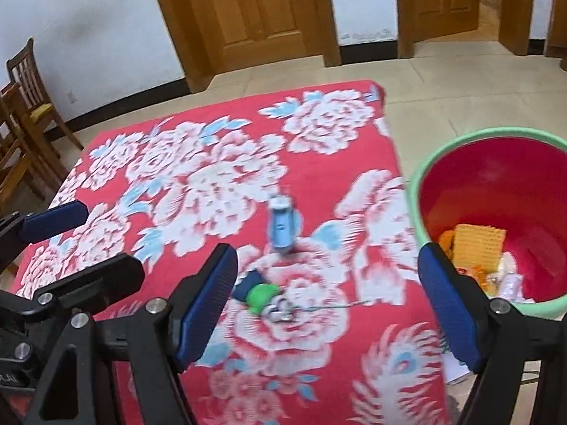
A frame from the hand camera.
- Looking at the picture, what's the actual width of the crumpled blue-grey wrapper? (Unit: m)
- ~0.029 metres
- I want to know how far the red floral cloth is from the camera. (Unit: m)
- ~0.336 metres
- Let me know the depth of the crumpled blue-grey wrapper. (Unit: m)
- ~0.258 metres
